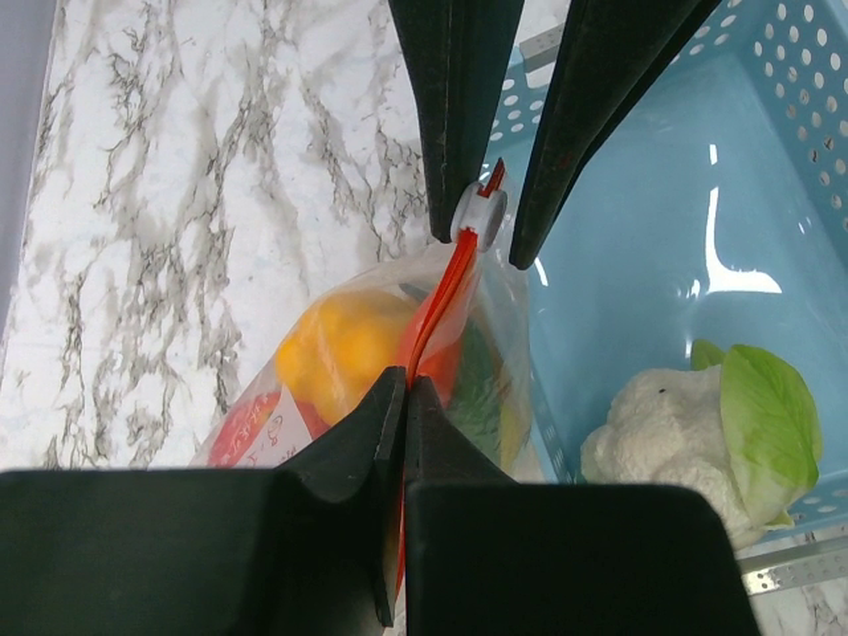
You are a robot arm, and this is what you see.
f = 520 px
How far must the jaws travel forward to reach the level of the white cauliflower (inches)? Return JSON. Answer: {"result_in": 1.1}
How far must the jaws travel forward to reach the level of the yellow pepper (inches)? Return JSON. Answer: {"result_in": 2.3}
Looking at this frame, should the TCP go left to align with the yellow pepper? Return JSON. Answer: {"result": true}
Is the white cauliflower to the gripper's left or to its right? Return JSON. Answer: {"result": "right"}
